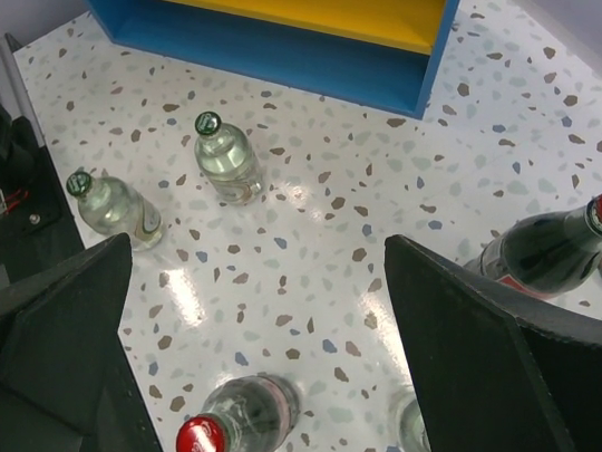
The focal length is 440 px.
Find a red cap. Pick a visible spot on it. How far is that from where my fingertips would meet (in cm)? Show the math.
Where the fingertips would meet: pixel (256, 244), depth ~ 14.9 cm
Red cap: pixel (201, 435), depth ~ 22.9 cm
Ahead = object depth - fingertip depth = 22.9 - 14.9 = 8.0 cm
Right of the fingertips ~ -3.0 cm
Down from the fingertips ~ 11.0 cm
Straight-line distance = sqrt(ahead**2 + right**2 + down**2) = sqrt(8.0**2 + (-3.0)**2 + 11.0**2) = 13.9 cm
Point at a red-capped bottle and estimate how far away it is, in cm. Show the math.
Location: (547, 252)
Edges: (532, 216), (559, 293)
Size in the image = sqrt((559 - 532)**2 + (293 - 216)**2) = 82 px
Actual size ~ 5.8 cm
Depth = focal length * actual size / size in the image = 440 * 5.8 / 82 = 31.1 cm
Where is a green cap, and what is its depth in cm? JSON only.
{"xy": [209, 123], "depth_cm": 43.7}
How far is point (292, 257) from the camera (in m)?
0.544
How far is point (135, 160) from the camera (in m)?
0.637
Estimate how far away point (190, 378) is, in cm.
51.2
